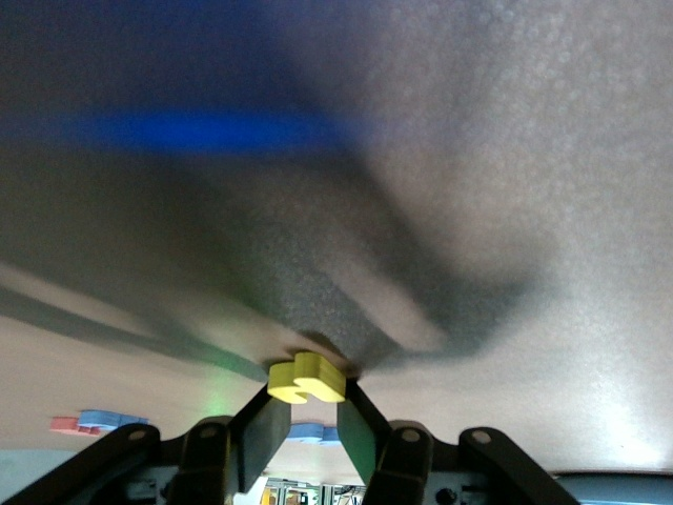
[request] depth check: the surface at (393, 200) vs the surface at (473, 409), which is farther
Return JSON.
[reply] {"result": "surface at (473, 409)"}
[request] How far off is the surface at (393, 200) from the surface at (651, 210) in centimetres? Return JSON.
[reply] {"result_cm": 3.6}
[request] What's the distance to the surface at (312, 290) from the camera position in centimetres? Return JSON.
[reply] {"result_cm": 8.6}
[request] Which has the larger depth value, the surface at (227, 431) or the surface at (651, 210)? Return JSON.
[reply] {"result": "surface at (227, 431)"}
